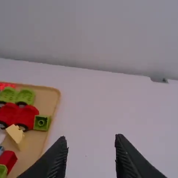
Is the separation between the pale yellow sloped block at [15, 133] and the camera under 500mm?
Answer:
yes
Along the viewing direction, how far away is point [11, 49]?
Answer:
576mm
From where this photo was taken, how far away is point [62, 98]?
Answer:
440mm
